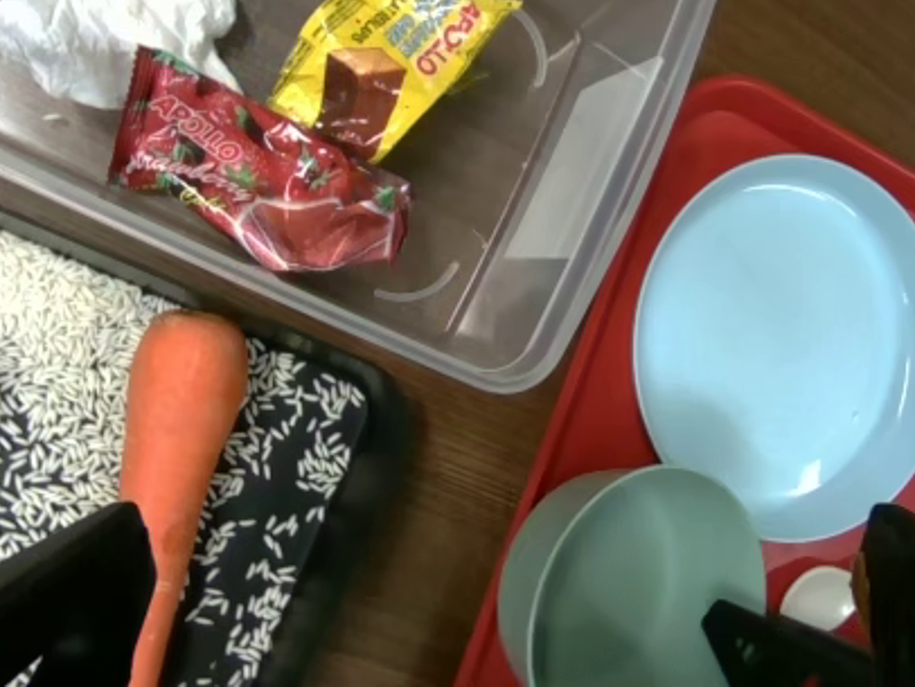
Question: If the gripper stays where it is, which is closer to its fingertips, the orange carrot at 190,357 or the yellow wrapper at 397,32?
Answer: orange carrot

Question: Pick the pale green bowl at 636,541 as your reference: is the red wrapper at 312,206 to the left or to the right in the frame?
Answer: left

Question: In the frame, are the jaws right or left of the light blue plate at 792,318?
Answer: left

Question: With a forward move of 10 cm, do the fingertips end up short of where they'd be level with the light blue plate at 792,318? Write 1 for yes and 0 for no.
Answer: 1

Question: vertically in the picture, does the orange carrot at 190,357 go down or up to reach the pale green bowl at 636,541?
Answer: down

